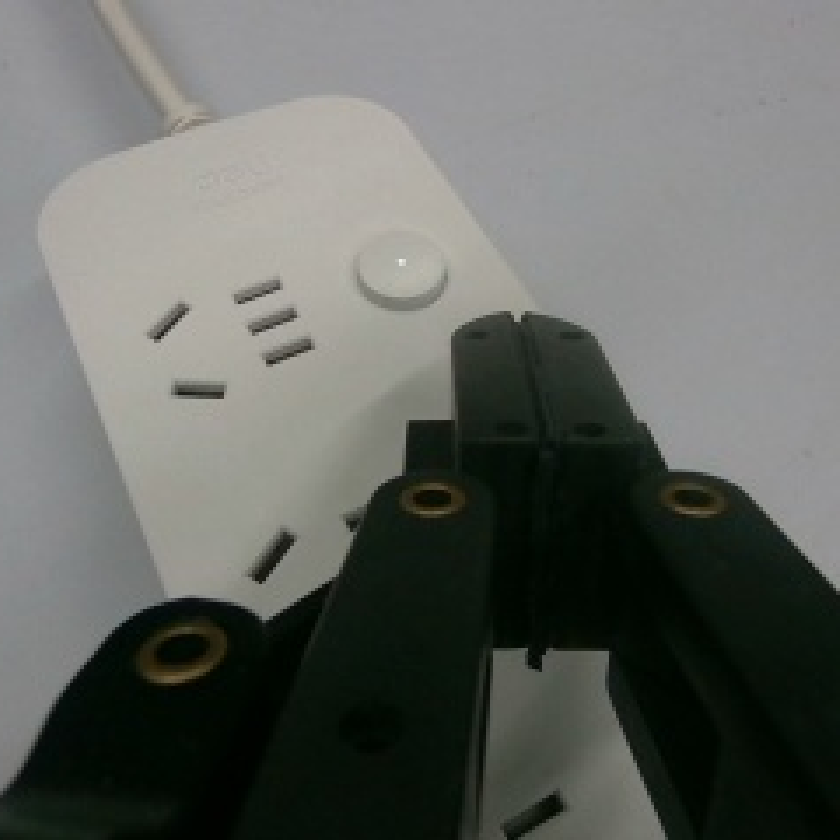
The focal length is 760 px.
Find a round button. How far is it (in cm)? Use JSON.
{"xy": [400, 260], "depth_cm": 12.1}
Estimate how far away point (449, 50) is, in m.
0.210
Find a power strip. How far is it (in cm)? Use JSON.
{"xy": [271, 253], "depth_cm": 12.3}
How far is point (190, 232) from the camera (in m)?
0.124
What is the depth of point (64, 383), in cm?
14.6
